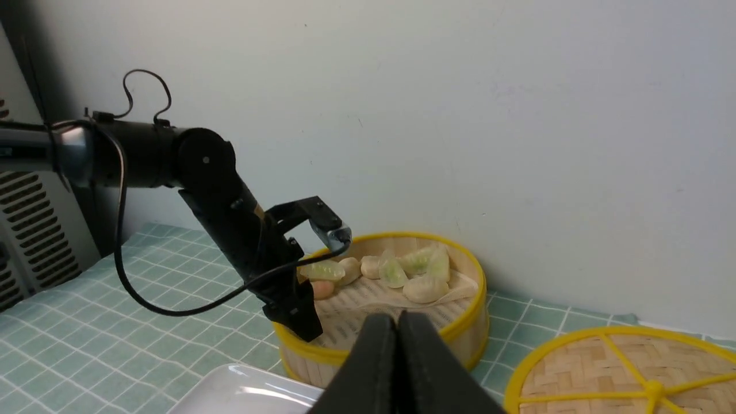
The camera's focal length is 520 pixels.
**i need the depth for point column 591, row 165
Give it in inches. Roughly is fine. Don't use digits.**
Twenty-three inches.

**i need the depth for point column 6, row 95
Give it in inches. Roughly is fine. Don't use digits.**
Thirty-seven inches.

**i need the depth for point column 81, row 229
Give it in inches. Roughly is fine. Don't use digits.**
Forty-two inches.

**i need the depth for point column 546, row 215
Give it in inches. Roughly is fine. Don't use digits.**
Twenty-five inches.

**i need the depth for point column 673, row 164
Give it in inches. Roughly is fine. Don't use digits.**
Twenty-one inches.

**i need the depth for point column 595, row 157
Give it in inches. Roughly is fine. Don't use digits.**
Twenty-three inches.

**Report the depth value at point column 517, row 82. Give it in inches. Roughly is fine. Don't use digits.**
Twenty-three inches.

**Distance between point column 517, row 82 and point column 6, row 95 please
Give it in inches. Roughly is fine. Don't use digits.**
Thirty-five inches.

